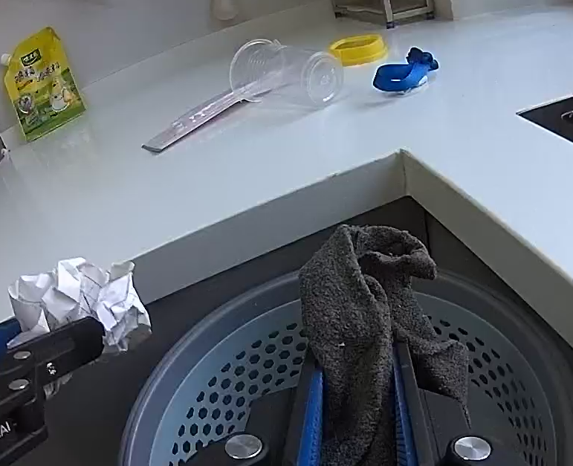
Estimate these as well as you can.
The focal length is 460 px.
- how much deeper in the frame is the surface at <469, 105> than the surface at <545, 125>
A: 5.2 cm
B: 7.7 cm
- A: 5.2 cm
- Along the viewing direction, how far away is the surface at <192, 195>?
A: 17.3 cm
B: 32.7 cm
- B: 32.7 cm
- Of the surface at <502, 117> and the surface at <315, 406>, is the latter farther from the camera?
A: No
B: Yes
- A: No
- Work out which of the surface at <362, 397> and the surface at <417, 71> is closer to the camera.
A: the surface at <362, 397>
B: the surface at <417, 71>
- A: the surface at <362, 397>
